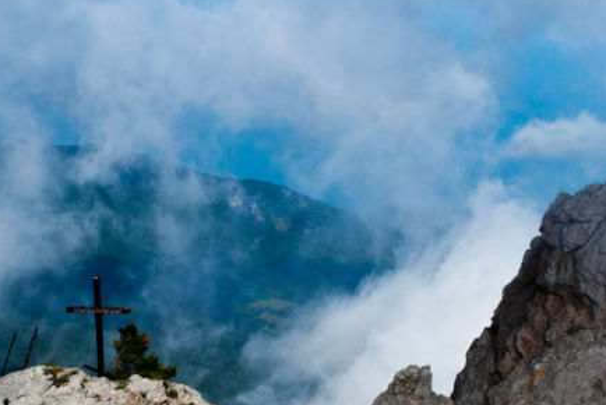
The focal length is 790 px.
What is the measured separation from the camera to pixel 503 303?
73310 millimetres

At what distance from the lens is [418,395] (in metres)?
58.2

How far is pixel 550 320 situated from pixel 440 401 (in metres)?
14.8

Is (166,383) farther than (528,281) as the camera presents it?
No

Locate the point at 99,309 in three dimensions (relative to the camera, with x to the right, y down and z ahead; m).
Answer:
(-11.43, 6.02, 43.02)

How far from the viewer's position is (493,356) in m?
70.4

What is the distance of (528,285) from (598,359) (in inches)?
401

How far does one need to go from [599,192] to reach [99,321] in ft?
151

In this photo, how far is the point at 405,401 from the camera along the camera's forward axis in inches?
2281

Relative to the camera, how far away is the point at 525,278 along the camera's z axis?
72342mm

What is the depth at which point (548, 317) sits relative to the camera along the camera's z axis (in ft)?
224

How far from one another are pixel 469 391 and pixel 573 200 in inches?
750

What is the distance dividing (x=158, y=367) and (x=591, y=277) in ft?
127

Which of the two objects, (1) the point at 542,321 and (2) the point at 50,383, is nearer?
(2) the point at 50,383

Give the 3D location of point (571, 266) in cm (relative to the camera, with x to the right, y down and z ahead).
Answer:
(2225, 547, 6746)

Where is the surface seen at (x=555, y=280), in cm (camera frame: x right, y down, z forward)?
(2112, 670, 6807)

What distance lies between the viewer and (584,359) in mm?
63697

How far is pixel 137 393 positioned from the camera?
3984cm

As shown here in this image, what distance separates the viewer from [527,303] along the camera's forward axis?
70374 mm

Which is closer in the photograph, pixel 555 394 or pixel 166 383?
pixel 166 383

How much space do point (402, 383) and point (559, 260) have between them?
19228mm
